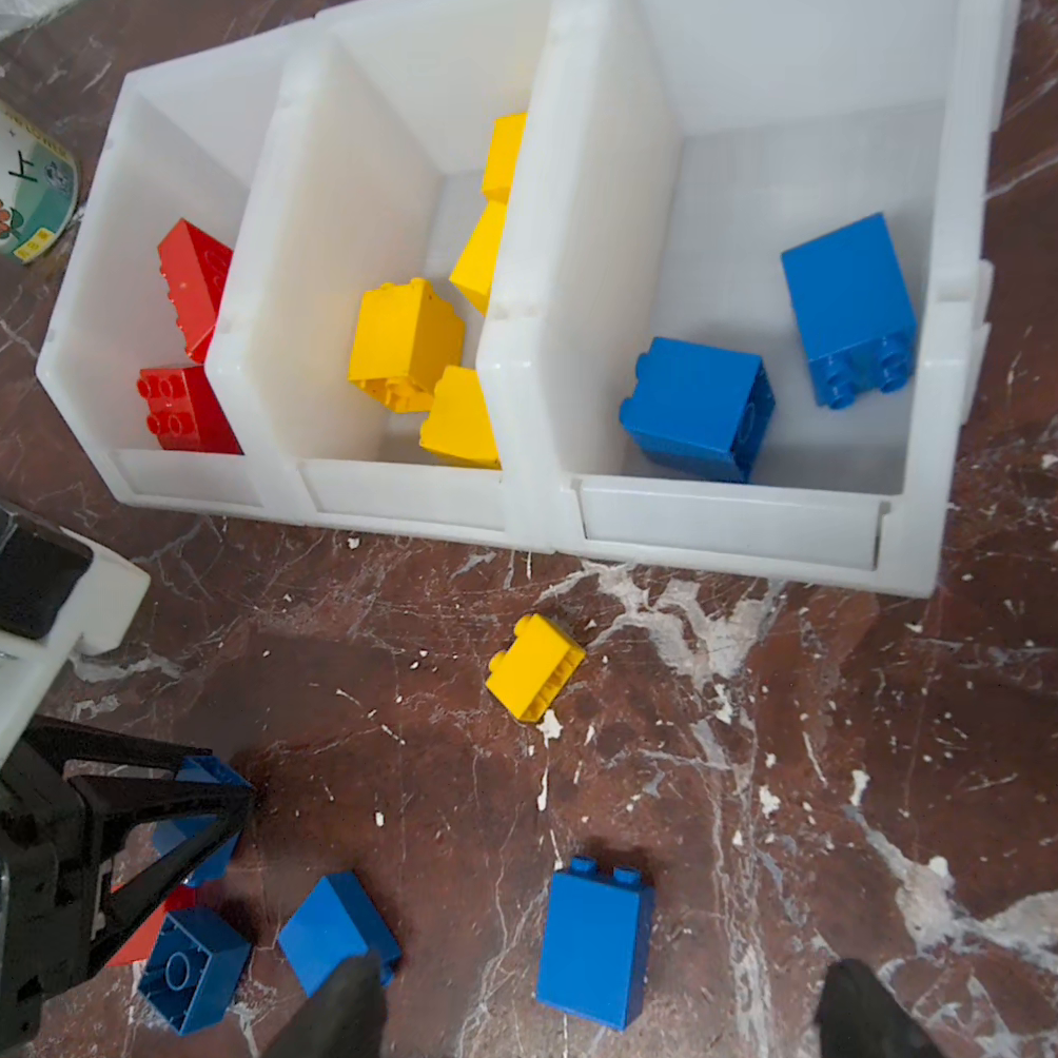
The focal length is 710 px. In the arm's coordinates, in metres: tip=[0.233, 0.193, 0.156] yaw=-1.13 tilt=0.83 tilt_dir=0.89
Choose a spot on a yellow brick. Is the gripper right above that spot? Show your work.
Yellow brick: pixel (528, 672)
Spot straight below the gripper: (784, 867)
Offset right in the picture ≈ -0.083 m
Offset up in the picture ≈ 0.060 m
Picture right, in the arm's axes = (cos(yaw), sin(yaw)) = (cos(-1.13), sin(-1.13)) = (0.427, -0.904)
Picture up, in the arm's axes = (-sin(yaw), cos(yaw)) = (0.904, 0.427)
Move = offset right · picture right + offset up · picture up = -0.083 · (0.427, -0.904) + 0.060 · (0.904, 0.427) = (0.019, 0.101) m
Target = tip + move = (0.233, 0.193) + (0.019, 0.101) = (0.252, 0.294) m
Distance to move = √(0.019² + 0.101²) = 0.103 m
Lined up (within 0.02 m)? 0.103 ≥ 0.02, so no
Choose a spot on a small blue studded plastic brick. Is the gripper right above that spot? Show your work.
Small blue studded plastic brick: pixel (697, 409)
Spot straight below the gripper: (784, 867)
Offset right in the picture ≈ -0.012 m
Offset up in the picture ≈ 0.133 m
Picture right, in the arm's axes = (cos(yaw), sin(yaw)) = (cos(-1.13), sin(-1.13)) = (0.427, -0.904)
Picture up, in the arm's axes = (-sin(yaw), cos(yaw)) = (0.904, 0.427)
Move = offset right · picture right + offset up · picture up = -0.012 · (0.427, -0.904) + 0.133 · (0.904, 0.427) = (0.115, 0.068) m
Target = tip + move = (0.233, 0.193) + (0.115, 0.068) = (0.348, 0.261) m
Distance to move = √(0.115² + 0.068²) = 0.134 m
Lined up (within 0.02 m)? 0.134 ≥ 0.02, so no
